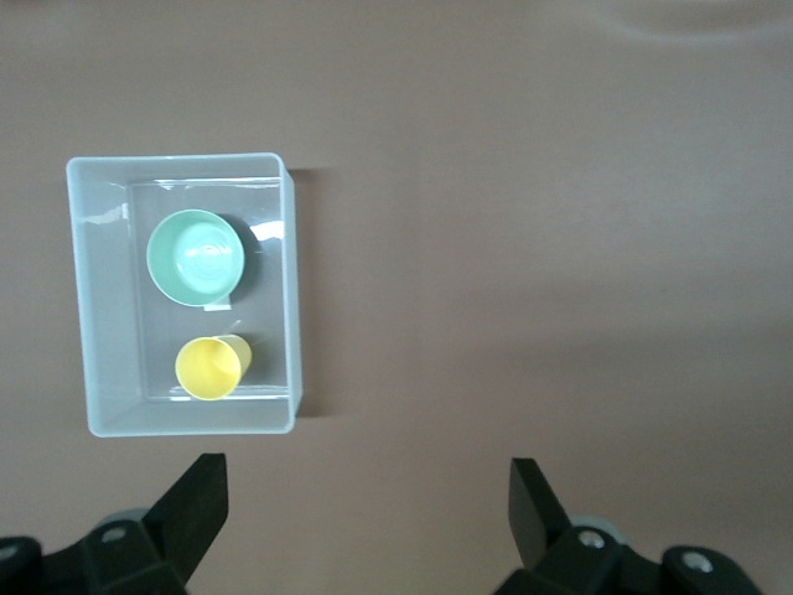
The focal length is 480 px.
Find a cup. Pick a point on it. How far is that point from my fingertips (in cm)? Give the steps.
Where the fingertips would meet: at (370, 484), depth ≈ 16.4 cm
Cup: at (213, 365), depth ≈ 61.8 cm
Ahead = object depth − fingertip depth = 61.8 − 16.4 = 45.4 cm
Right of the fingertips ≈ -23.1 cm
Down from the fingertips ≈ 1.8 cm
Total distance = √(ahead² + right² + down²) = √(45.4² + (-23.1)² + 1.8²) = 51.0 cm
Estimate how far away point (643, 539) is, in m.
0.681
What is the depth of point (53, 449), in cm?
65.7
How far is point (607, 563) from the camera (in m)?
0.097
